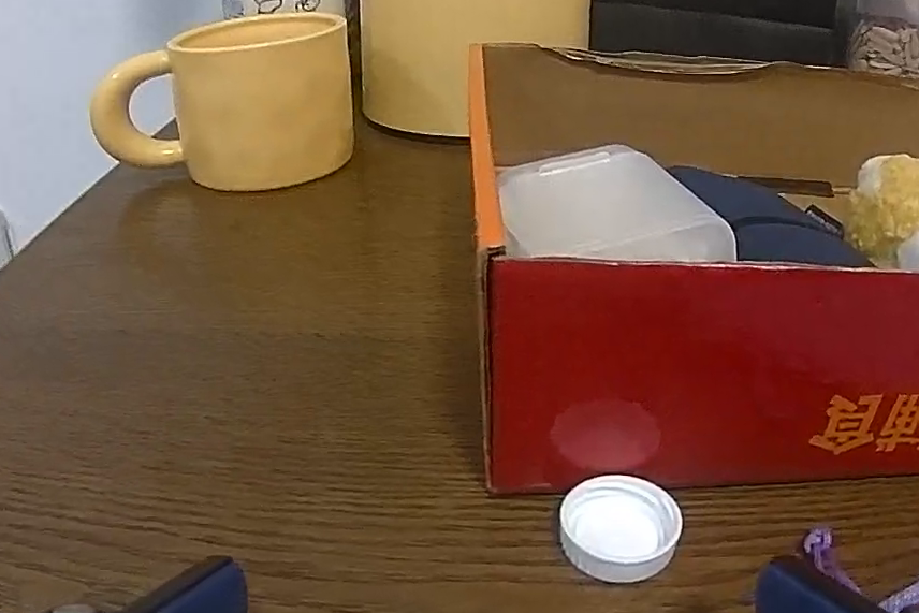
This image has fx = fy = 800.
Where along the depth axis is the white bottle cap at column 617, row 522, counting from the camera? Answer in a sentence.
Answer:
Seen from the camera, the white bottle cap at column 617, row 522 lies at a depth of 19.3cm.
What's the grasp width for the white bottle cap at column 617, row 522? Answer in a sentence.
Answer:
Width-wise, the white bottle cap at column 617, row 522 comes in at 3.0cm.
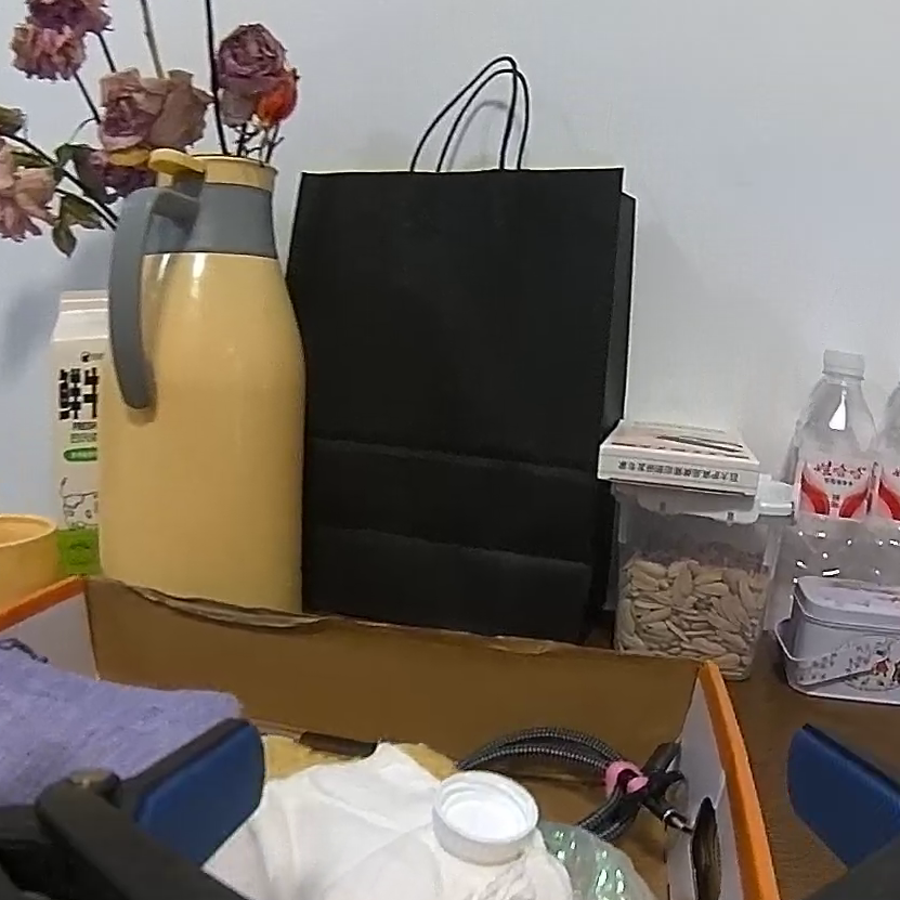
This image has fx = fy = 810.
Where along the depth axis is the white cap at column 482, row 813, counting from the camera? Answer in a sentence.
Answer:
Seen from the camera, the white cap at column 482, row 813 lies at a depth of 21.8cm.
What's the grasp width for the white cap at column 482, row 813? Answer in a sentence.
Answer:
Width-wise, the white cap at column 482, row 813 comes in at 3.0cm.
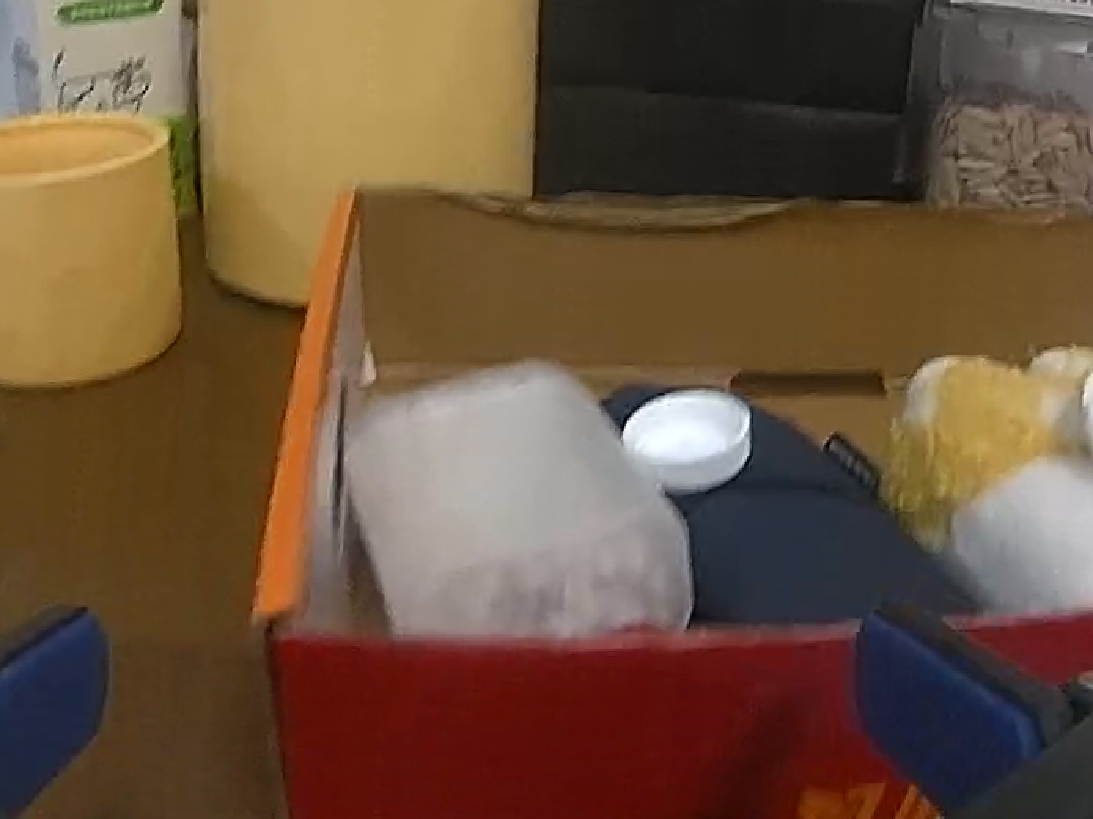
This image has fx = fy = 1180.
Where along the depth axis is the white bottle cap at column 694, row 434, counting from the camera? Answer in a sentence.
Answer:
Seen from the camera, the white bottle cap at column 694, row 434 lies at a depth of 27.3cm.
